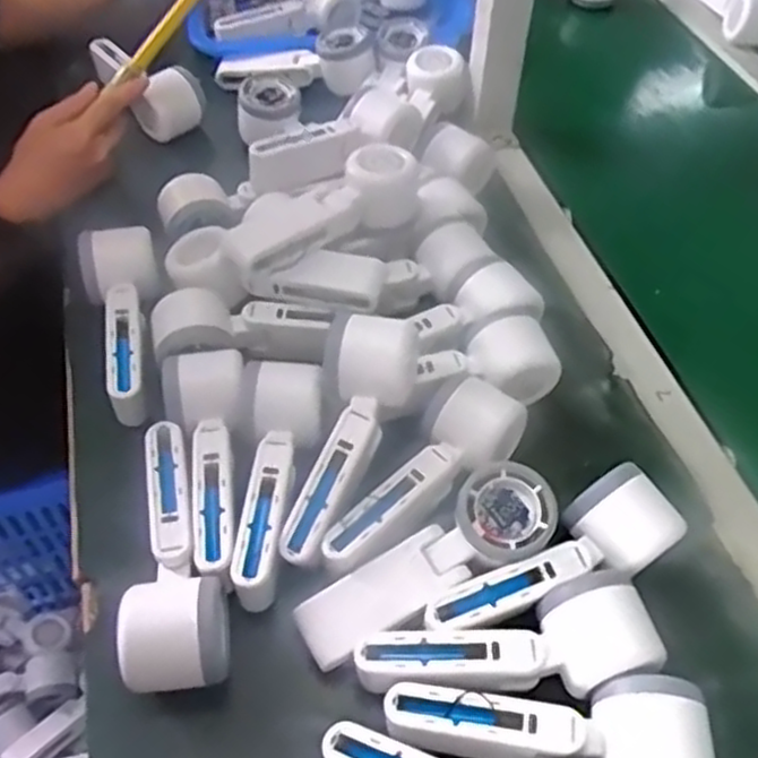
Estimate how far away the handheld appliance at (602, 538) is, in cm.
46.6
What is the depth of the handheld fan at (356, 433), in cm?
50.7
